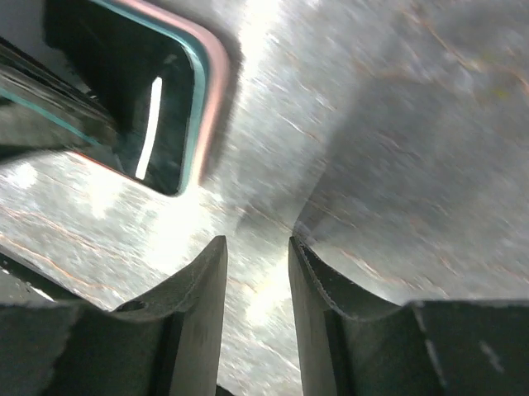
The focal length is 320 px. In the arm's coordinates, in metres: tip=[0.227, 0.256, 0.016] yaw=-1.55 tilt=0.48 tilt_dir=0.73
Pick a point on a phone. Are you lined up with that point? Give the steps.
Phone: at (157, 91)
Spot straight below the gripper: (263, 235)
Error right in the image ≈ -0.033 m
Error up in the image ≈ 0.069 m
Image right, in the arm's axes = (cos(yaw), sin(yaw)) = (cos(-1.55), sin(-1.55)) = (0.021, -1.000)
Image up, in the arm's axes = (-sin(yaw), cos(yaw)) = (1.000, 0.021)
Move = error right · image right + error up · image up = -0.033 · (0.021, -1.000) + 0.069 · (1.000, 0.021) = (0.068, 0.034) m
Target = tip + move = (0.227, 0.256) + (0.068, 0.034) = (0.295, 0.290) m
Distance to move = √(0.068² + 0.034²) = 0.076 m
Lined up (within 0.02 m)? 0.076 ≥ 0.02, so no
